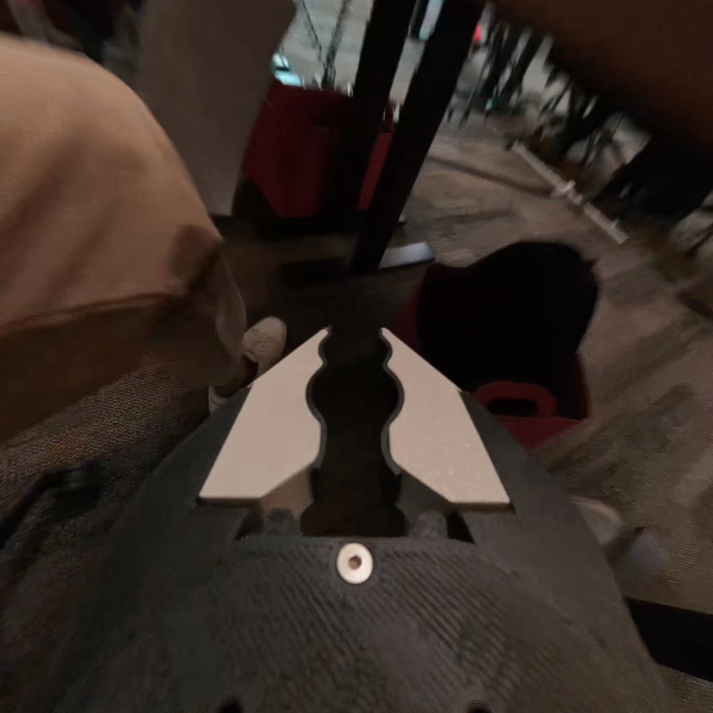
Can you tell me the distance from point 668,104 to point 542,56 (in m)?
3.738

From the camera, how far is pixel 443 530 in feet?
0.190

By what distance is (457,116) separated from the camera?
190.8 cm

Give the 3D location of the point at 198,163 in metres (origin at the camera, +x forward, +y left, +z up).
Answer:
(0.483, 0.256, 0.312)

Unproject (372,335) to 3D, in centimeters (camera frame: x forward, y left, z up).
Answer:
(86.5, -4.7, 6.2)

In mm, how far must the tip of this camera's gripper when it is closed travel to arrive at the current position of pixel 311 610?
120

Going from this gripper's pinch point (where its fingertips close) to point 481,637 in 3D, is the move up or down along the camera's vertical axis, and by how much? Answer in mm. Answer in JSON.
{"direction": "down", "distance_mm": 54}

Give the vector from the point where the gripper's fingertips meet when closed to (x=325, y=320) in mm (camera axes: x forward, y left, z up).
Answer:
(698, 87, 88)

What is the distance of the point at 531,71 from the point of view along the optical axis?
8.570 ft

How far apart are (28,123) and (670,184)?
2.494 metres

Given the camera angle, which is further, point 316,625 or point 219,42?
point 219,42

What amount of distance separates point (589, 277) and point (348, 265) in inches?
24.76

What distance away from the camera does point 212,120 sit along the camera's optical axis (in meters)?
0.455

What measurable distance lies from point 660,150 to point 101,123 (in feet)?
8.062

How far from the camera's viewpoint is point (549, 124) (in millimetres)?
2224

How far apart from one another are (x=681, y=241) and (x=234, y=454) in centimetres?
261.5

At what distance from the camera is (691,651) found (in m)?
0.460

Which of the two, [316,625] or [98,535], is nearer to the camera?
[316,625]

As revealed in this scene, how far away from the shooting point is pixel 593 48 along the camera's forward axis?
0.511 ft

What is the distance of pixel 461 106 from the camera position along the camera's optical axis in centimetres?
202.4

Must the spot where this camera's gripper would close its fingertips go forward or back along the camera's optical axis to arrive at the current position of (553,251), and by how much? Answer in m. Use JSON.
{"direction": "forward", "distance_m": 0.460}

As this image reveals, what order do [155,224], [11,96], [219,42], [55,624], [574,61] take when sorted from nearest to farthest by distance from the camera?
[11,96]
[155,224]
[574,61]
[219,42]
[55,624]

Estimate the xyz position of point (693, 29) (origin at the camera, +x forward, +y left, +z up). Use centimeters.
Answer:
(12.1, -13.6, 13.2)

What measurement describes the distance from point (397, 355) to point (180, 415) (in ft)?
2.197

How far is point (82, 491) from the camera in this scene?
0.542 meters

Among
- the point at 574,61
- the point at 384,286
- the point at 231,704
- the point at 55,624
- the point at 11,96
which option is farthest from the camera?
the point at 384,286

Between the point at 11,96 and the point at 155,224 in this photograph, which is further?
the point at 155,224
